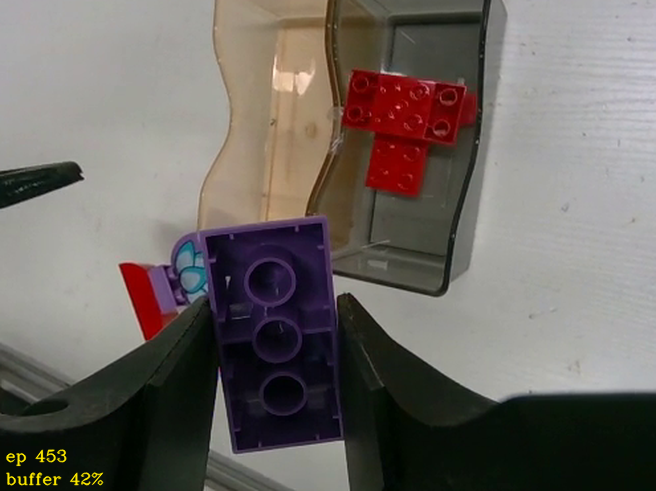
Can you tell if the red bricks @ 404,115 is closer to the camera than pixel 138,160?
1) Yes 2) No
1
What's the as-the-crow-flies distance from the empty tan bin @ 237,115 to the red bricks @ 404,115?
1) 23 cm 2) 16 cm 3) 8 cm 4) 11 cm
4
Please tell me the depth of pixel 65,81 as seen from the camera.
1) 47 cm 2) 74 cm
1
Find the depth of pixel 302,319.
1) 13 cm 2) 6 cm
1
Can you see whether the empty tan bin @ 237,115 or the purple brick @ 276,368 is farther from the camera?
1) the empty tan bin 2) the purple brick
1
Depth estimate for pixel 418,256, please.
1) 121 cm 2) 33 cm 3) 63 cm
2
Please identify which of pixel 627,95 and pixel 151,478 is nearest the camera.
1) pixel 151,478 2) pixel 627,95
1
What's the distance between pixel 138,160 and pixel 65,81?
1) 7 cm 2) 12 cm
2
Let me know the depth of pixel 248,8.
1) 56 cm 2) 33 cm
2
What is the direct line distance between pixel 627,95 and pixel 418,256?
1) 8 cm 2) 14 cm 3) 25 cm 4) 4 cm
2
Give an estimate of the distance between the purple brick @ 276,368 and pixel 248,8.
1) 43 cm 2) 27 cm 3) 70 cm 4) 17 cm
2
